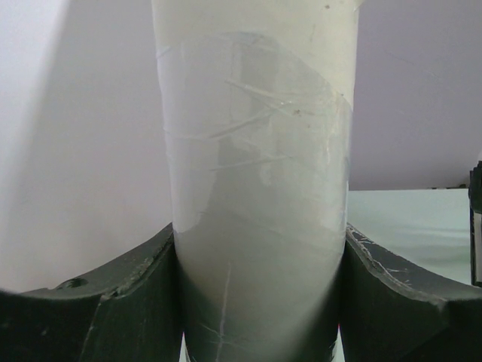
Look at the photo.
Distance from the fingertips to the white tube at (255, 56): 3.5 in.
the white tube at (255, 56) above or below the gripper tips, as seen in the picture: Above.
